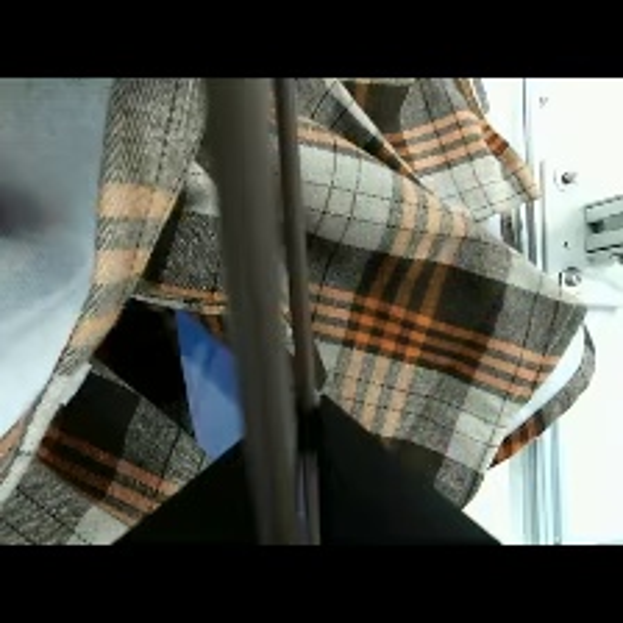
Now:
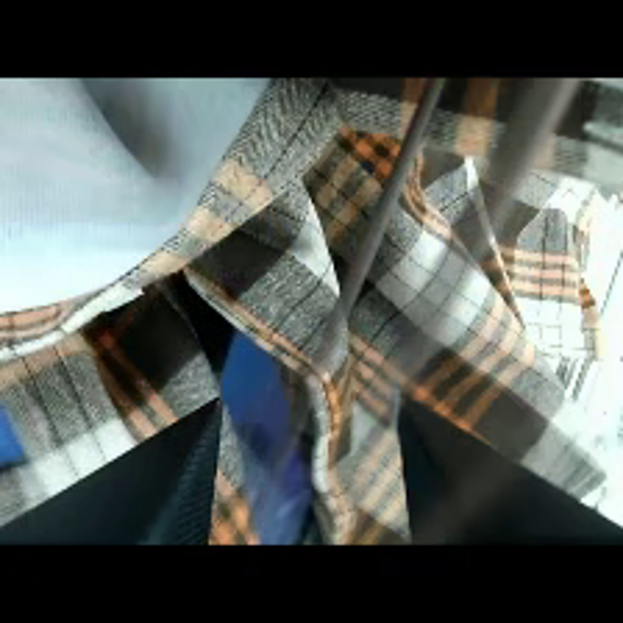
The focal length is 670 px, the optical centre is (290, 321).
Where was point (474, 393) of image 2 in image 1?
[421, 284]
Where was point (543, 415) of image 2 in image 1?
[497, 279]
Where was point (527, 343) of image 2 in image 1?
[453, 216]
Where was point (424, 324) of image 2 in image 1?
[342, 237]
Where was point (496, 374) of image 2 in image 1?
[435, 256]
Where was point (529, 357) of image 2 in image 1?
[460, 227]
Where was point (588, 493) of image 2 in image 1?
[574, 334]
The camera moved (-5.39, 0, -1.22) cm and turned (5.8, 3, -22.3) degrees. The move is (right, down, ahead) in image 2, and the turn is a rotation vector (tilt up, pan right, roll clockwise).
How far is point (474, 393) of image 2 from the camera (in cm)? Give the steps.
Same point in image 1: (421, 284)
Lens distortion: small
With the camera's turn undone = (421, 284) rotated by (-5.8, -3, 22.3) degrees = (377, 396)
Disparity in x = 377 - 474 = -97 px
Pixels from centre = 377 - 290 = 87 px
Depth = (focal length * move right - pixels from centre * move ahead) / disparity = (670 * (-5.39) - 87 * (-1.22)) / (-97) = (-3611.3 - (-106.14)) / (-97) = -3505.16 / (-97) = 36.1 cm
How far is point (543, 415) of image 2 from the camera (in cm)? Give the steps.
Same point in image 1: (497, 279)
Lens distortion: small
With the camera's turn undone = (497, 279) rotated by (-5.8, -3, 22.3) degrees = (448, 420)
Disparity in x = 448 - 543 = -95 px
Pixels from centre = 448 - 290 = 158 px
Depth = (focal length * move right - pixels from centre * move ahead) / disparity = (670 * (-5.39) - 158 * (-1.22)) / (-95) = (-3611.3 - (-192.76)) / (-95) = -3418.54 / (-95) = 36.0 cm
